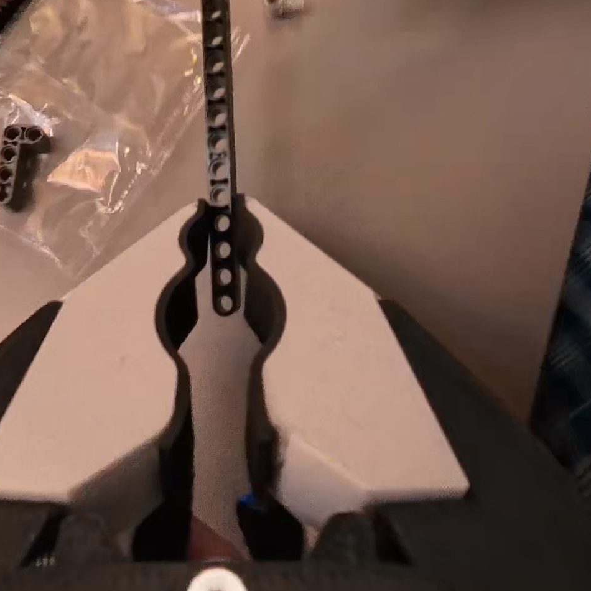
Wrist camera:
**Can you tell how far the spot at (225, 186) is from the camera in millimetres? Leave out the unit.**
143

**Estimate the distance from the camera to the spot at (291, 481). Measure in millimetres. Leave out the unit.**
72

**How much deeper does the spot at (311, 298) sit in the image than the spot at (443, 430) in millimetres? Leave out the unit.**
21

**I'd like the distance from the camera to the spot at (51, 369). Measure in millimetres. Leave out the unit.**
76

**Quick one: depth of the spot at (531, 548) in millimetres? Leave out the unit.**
65

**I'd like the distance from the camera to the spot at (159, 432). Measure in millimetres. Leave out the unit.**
70

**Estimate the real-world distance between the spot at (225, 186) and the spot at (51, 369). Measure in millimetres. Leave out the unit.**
82

